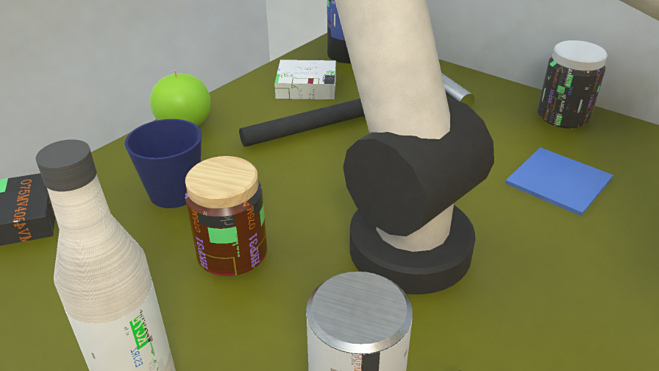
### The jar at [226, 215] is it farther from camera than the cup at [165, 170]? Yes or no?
No.

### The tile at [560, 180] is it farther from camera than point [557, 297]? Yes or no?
Yes.

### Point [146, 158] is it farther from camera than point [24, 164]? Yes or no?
No.

